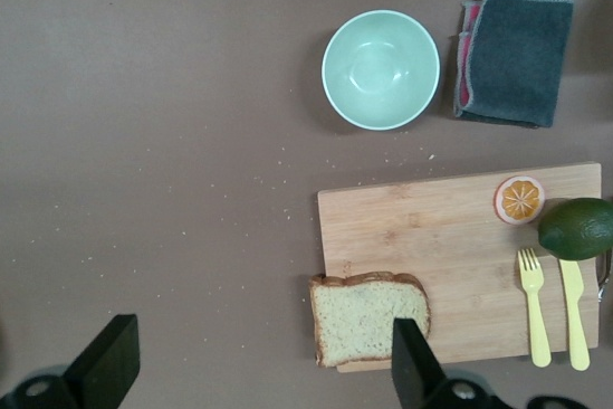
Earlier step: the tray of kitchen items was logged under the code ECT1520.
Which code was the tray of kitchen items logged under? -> ECT1520
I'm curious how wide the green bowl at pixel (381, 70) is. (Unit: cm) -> 12.1 cm
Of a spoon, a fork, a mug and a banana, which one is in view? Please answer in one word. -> Fork
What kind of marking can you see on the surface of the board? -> Wood grain
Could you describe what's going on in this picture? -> A wooden board on a brownish-grey surface holds a slice of bread, a small citrus slice, a green fruit like an avocado or lime, and a yellow fork and knife. Above it are a pale green bowl and a folded dark cloth, and pale crumbs are scattered around. Two dark gripper fingers reach in from the bottom edge.
